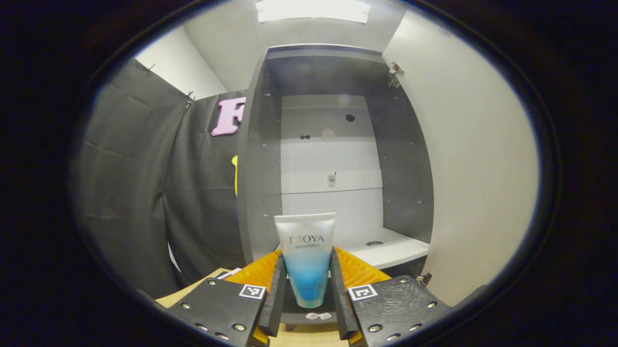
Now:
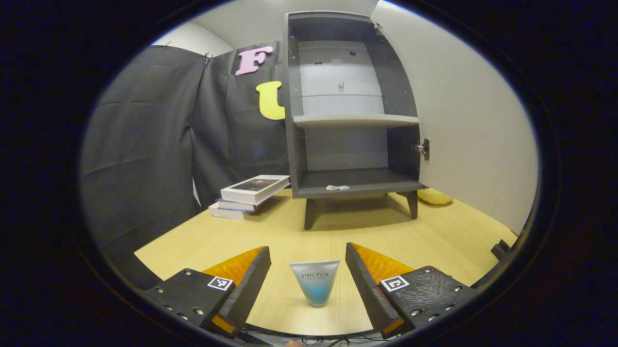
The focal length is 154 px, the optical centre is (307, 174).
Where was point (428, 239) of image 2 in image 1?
out of view
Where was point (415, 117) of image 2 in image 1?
[434, 250]
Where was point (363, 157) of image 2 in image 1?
hidden
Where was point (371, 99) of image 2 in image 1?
[368, 195]
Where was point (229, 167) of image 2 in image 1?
[205, 248]
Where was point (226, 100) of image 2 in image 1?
[200, 170]
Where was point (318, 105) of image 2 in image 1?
[302, 207]
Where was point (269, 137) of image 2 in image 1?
hidden
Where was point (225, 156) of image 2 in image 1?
[200, 236]
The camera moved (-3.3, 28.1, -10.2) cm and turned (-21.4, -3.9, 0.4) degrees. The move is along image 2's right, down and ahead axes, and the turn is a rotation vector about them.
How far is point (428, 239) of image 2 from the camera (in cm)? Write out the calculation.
In image 1: out of view, so can't triangulate
Depth by eye ≈ 28.1 cm
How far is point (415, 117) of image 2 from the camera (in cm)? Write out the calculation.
In image 1: (434, 250)
Lens distortion: too large to triangulate
Depth by eye ≈ 33.2 cm
